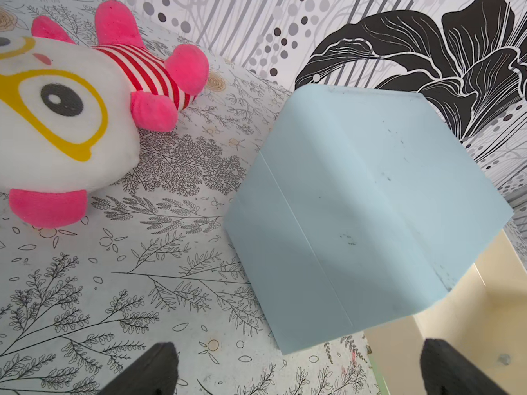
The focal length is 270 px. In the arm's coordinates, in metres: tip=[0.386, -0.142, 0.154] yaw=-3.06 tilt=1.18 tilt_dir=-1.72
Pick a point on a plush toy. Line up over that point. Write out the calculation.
Plush toy: at (30, 109)
Going straight down, the gripper lands at: (200, 386)
Gap right in the picture ~ -0.146 m
Gap up in the picture ~ 0.123 m
Picture right, in the arm's axes = (cos(yaw), sin(yaw)) = (cos(-3.06), sin(-3.06)) = (-0.997, -0.082)
Picture up, in the arm's axes = (-sin(yaw), cos(yaw)) = (0.082, -0.997)
Move = gap right * picture right + gap up * picture up = -0.146 * (-0.997, -0.082) + 0.123 * (0.082, -0.997) = (0.156, -0.111) m
Target = tip + move = (0.386, -0.142) + (0.156, -0.111) = (0.542, -0.253) m
Distance to move = sqrt(0.156**2 + (-0.111)**2) = 0.191 m
Lined up before the move (within 0.02 m)? 0.191 >= 0.02, so no
